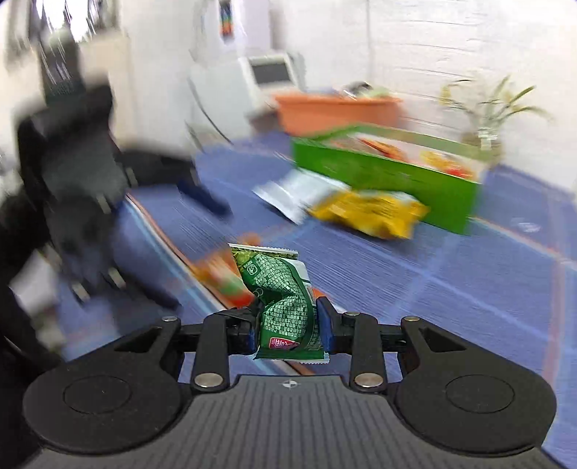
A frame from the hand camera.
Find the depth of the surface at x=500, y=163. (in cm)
53.3

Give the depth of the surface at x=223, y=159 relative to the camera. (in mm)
601

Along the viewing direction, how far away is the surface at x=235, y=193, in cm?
42.9

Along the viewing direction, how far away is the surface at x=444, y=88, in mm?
525

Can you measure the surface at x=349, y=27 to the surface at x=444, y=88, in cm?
37.6

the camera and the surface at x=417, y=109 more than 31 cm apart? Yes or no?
Yes

